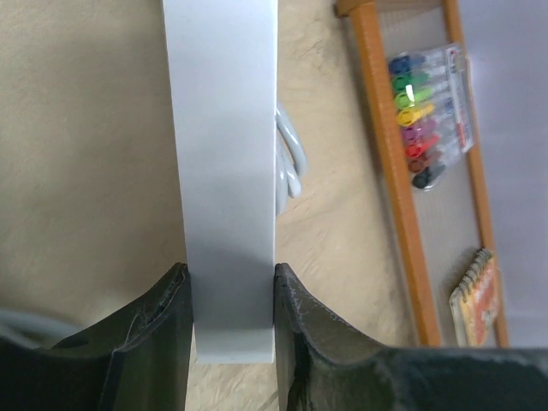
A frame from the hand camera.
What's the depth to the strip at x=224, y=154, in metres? About 0.106 metres from the camera.
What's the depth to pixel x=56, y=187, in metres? About 0.140 metres from the camera.
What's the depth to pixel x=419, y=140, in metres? About 0.287 metres from the camera.
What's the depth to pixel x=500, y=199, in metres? About 0.493 metres from the camera.
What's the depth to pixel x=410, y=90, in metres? About 0.279 metres from the camera.
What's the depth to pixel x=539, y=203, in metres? About 0.469 metres from the camera.
